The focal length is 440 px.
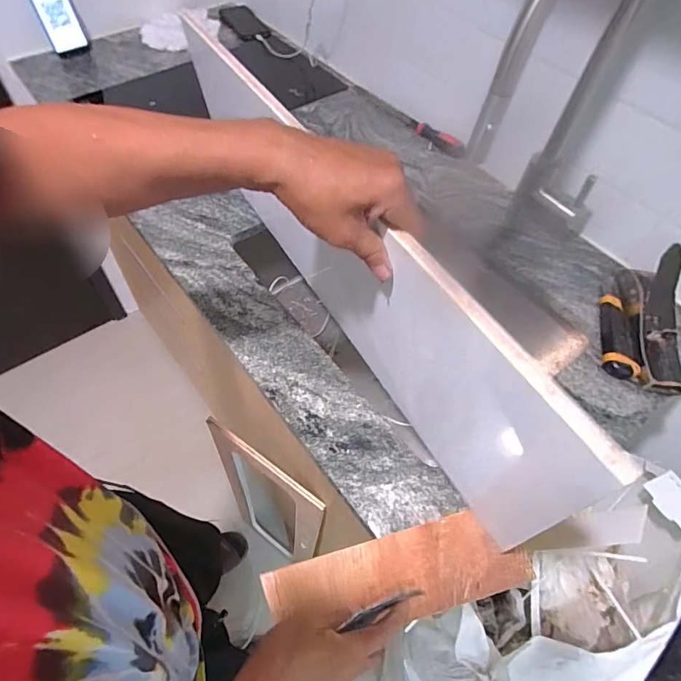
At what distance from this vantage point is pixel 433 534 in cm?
46.0

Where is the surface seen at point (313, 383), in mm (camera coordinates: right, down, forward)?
(-38, 57, 575)

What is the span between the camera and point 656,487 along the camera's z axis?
60.3 cm

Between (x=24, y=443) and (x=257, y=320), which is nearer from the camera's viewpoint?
(x=24, y=443)

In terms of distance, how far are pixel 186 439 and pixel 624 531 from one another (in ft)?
4.285

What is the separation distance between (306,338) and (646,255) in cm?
53.2

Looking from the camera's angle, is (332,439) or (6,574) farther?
(332,439)

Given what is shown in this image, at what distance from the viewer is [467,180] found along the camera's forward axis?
32.89 inches

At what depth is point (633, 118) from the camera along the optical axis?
653 mm

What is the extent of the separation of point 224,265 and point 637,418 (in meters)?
0.604

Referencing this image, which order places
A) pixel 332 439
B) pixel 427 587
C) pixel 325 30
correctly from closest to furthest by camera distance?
pixel 427 587 → pixel 332 439 → pixel 325 30

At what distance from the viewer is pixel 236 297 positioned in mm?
643

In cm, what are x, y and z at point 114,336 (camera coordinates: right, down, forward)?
(-85.2, -1.5, 159.9)

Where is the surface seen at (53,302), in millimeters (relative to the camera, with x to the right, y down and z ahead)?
(-1041, -138, 1527)

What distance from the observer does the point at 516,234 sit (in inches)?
29.94

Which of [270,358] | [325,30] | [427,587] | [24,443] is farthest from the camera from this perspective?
[325,30]

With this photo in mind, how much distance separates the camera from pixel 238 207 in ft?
2.452

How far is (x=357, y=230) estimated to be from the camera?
34.4 centimetres

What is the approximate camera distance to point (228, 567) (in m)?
1.160

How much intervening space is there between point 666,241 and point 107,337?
162.7 cm

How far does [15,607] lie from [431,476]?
414 mm

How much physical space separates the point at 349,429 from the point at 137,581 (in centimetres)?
28.5

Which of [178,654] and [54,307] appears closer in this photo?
[178,654]
